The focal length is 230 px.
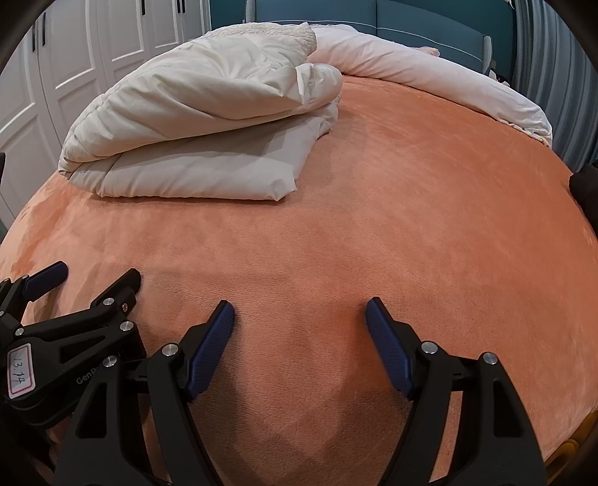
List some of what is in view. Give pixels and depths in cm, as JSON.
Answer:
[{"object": "pale duvet", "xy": [429, 71], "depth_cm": 55.4}]

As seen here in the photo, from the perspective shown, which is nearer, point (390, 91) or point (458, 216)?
point (458, 216)

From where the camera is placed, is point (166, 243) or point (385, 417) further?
point (166, 243)

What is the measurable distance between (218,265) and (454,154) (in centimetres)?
30.1

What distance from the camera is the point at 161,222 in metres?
0.15

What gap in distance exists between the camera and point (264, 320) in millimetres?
107

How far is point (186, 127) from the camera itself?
0.11m

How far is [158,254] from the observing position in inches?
5.26

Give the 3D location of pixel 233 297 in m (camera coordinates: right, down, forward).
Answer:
(-0.033, 0.028, 0.115)

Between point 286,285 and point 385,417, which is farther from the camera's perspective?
point 286,285

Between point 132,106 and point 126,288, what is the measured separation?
0.11 m

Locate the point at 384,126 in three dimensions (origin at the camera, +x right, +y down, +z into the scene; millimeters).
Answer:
(123, -164, 275)

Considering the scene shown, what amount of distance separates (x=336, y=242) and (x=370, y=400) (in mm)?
91

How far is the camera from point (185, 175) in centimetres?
14.6

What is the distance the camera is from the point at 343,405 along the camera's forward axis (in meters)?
0.08

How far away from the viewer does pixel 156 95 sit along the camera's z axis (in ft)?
0.29

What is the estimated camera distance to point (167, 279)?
12.2cm

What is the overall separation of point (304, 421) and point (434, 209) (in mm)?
170
